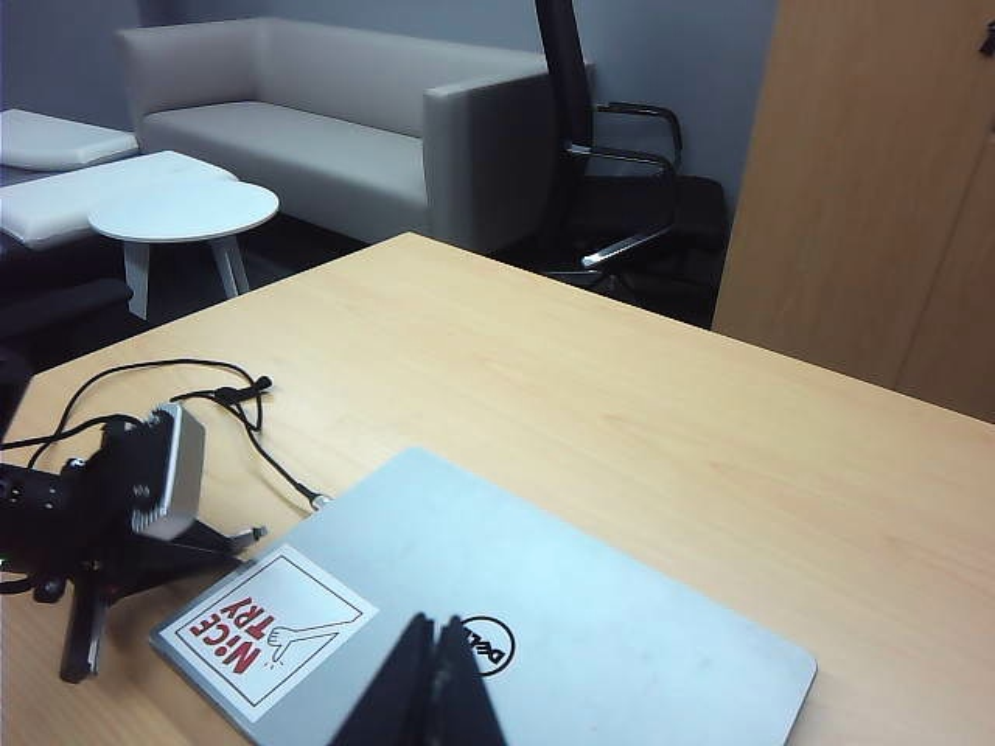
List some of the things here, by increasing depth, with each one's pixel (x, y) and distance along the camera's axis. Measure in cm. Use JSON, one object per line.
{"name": "silver laptop", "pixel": [572, 639], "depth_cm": 41.8}
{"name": "black office chair", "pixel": [50, 316], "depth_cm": 126.2}
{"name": "wooden cabinet", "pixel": [862, 246], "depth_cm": 178.9}
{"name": "white cushioned bench", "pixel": [53, 210], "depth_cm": 200.9}
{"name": "round white table", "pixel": [215, 212], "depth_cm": 208.9}
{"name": "black office chair", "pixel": [617, 237], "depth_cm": 210.3}
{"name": "white cushioned bench", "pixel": [30, 140], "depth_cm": 266.5}
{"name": "gray sofa", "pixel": [364, 135], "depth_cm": 285.7}

